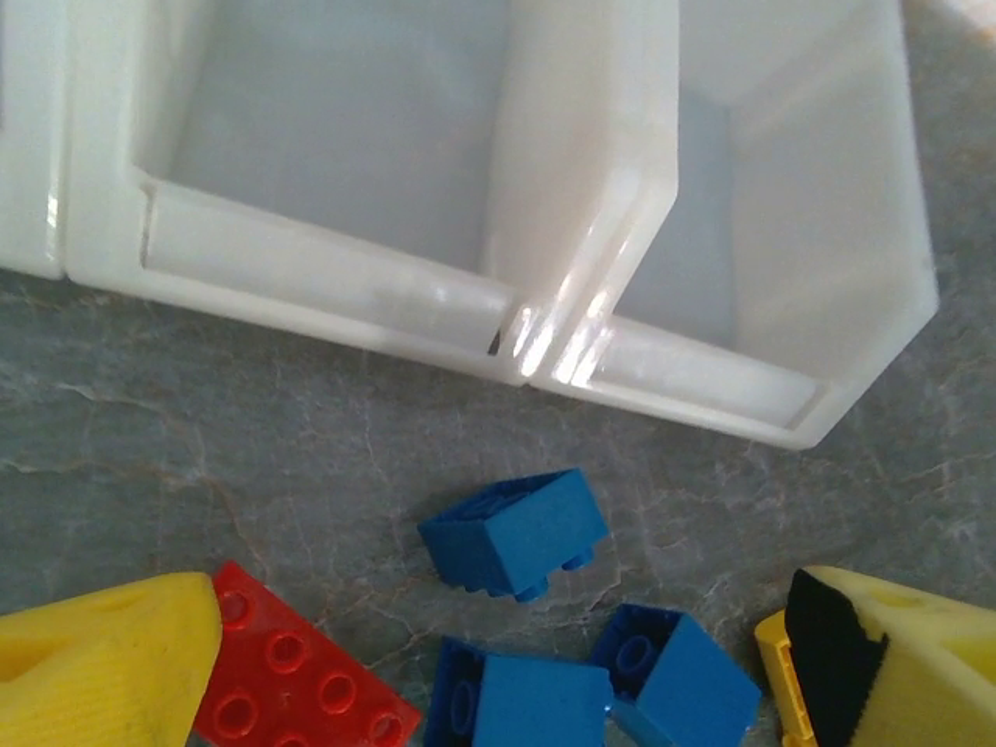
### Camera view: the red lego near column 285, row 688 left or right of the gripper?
Left.

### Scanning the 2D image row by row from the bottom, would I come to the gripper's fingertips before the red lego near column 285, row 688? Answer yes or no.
No.

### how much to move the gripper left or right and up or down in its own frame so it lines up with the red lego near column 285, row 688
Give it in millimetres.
Left 50 mm / down 57 mm.

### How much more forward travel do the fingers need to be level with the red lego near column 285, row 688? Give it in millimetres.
Around 27 mm.

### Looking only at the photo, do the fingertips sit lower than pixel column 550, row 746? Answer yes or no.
No.

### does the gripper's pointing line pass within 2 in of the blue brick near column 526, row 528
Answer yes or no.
Yes.

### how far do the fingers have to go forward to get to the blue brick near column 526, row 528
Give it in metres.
Around 0.050 m.

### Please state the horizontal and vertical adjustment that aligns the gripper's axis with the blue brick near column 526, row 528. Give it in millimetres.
Right 7 mm / down 28 mm.

